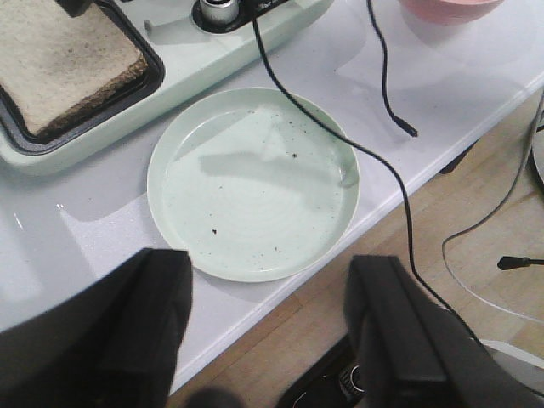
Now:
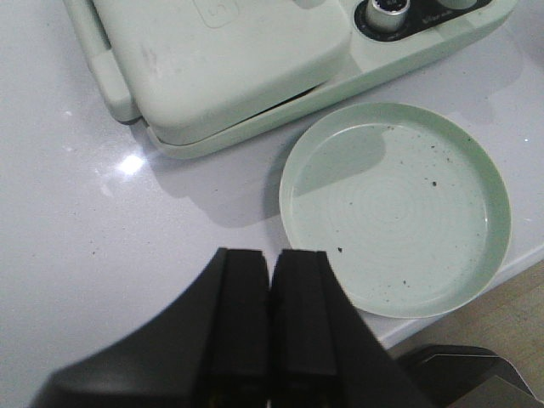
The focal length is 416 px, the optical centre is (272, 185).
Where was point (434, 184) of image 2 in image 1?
[294, 156]
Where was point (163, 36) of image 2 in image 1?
out of view
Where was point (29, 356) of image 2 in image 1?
out of view
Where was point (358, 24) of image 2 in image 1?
[196, 20]
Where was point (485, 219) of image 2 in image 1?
[341, 179]
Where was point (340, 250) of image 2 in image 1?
[214, 231]
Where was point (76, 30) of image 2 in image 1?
out of view
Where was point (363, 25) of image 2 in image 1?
[201, 21]
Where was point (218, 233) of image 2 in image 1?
[96, 238]
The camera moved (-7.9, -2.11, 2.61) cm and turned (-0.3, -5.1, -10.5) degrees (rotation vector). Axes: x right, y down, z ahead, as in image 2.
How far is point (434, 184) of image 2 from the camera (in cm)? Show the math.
Match in image 1: (294, 156)
Lens distortion: small
With the camera's turn undone = (294, 156) rotated by (0.3, 5.1, 10.5) degrees = (336, 161)
Disparity in x = 336 − 434 = -98 px
Pixels from centre = 336 − 272 = 64 px
Depth = (focal length × move right − pixels from centre × move ahead) ÷ disparity = (416 × (-7.9) − 64 × 2.61) ÷ (-98) = (-3286.4 − 167.04) ÷ (-98) = -3453.44 ÷ (-98) = 35.2 cm
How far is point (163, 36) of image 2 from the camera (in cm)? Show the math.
Match in image 1: out of view, so can't triangulate
Estimated depth ≈ 30.3 cm
